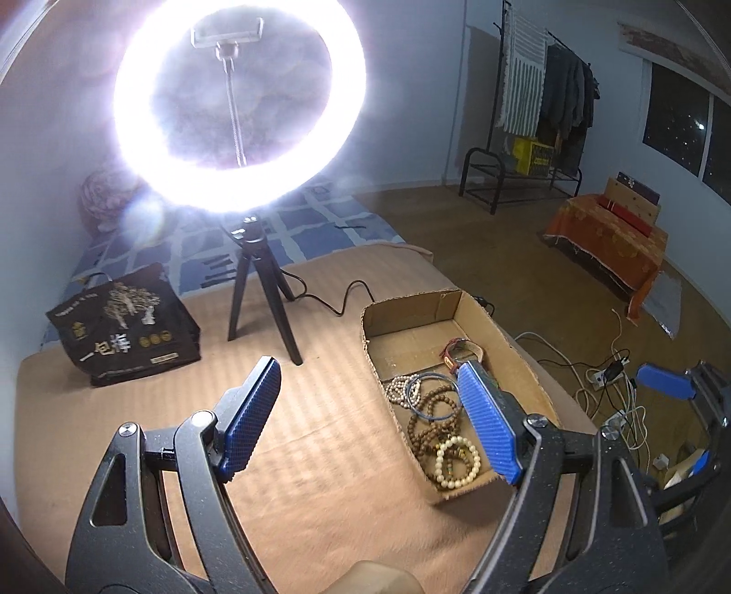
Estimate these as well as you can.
Is it pixel (553,193) or pixel (285,400) that's closer to the camera?
[1] pixel (553,193) [2] pixel (285,400)
[2]
Depth of pixel (470,179) from the viewer?
[1] 752 cm [2] 209 cm [3] 397 cm
[2]
For this image, determine the depth of pixel (454,492).
[1] 19 cm [2] 10 cm [3] 38 cm
[1]
depth of pixel (380,81)
[1] 138 cm [2] 74 cm
[1]
What's the distance to pixel (402,56) from the camera position?
[1] 131 cm [2] 13 cm [3] 28 cm [4] 60 cm
[1]
Checking: how far is pixel (554,294) from my camera right now?
[1] 210 cm [2] 105 cm
[2]
